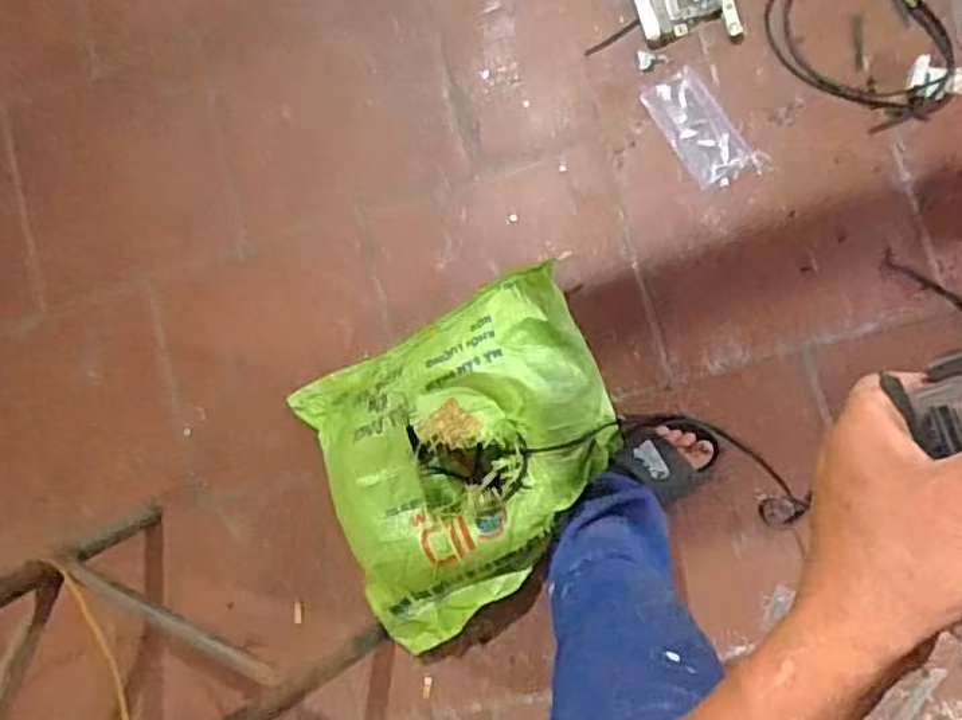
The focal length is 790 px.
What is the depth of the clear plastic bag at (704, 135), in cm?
120.9
